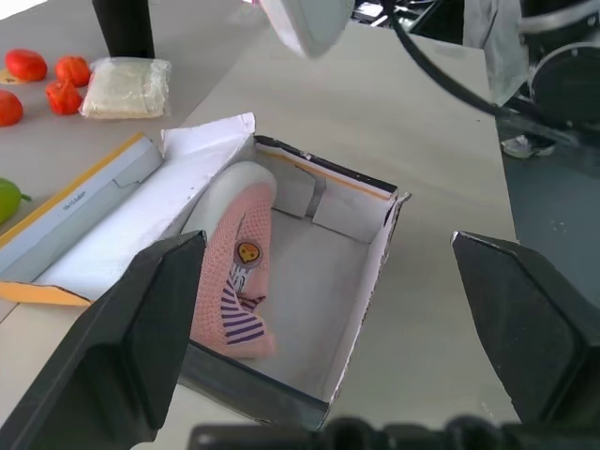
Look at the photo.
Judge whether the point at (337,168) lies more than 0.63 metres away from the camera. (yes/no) no
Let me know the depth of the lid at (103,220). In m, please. 0.294 metres
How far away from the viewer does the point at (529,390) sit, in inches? 2.7 inches
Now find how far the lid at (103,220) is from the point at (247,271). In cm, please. 12.8 centimetres
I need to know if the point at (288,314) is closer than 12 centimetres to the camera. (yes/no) no
